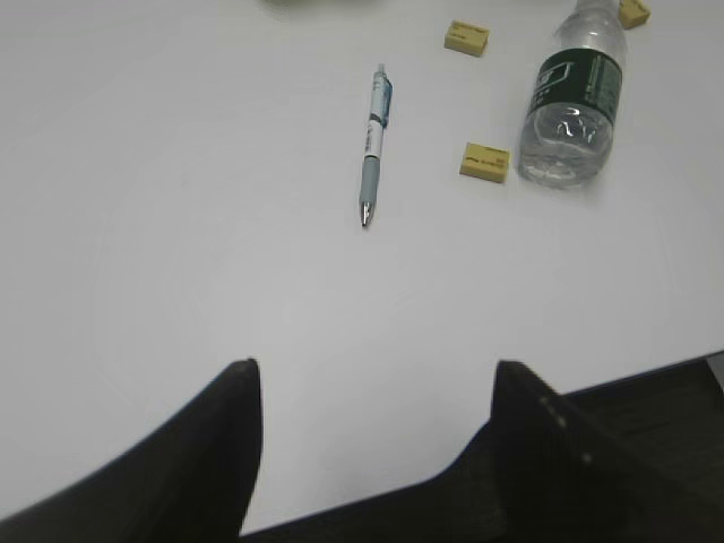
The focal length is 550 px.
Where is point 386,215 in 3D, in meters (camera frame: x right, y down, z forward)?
(0.017, -0.025, 0.391)

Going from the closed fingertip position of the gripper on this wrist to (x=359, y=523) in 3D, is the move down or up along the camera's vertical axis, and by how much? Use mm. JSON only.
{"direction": "down", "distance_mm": 111}

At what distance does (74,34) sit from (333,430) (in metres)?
0.389

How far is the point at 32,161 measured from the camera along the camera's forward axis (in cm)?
40.7

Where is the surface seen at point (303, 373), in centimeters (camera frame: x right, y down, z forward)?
(-3.6, 7.4, 33.8)

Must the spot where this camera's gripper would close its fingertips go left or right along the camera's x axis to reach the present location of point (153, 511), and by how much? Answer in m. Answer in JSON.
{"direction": "left", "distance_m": 0.028}

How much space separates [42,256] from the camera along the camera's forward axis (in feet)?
1.219

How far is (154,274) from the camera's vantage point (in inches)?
14.45

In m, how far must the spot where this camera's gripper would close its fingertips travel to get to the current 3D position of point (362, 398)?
0.218

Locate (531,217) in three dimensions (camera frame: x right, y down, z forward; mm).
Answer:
(119, -24, 392)

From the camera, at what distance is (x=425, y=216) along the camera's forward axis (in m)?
0.391

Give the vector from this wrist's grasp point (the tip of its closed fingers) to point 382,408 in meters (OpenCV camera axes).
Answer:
(0.009, 0.058, 0.209)

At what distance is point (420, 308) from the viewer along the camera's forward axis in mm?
359

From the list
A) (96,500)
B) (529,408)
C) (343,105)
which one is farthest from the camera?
(343,105)

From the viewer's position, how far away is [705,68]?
1.505 feet

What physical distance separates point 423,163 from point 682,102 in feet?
0.707

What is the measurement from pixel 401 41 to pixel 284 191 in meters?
0.175

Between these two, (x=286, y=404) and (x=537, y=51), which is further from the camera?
(x=537, y=51)

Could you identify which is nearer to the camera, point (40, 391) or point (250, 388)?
point (250, 388)

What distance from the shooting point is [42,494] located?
1.001 ft

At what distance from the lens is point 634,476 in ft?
0.248

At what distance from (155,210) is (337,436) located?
0.199 metres

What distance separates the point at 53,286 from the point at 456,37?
1.155 feet

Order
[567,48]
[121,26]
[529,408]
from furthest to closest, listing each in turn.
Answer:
[121,26] → [567,48] → [529,408]

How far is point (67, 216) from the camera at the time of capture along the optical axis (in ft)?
1.265

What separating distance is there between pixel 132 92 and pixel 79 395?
0.236 meters

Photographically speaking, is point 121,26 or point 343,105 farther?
point 121,26
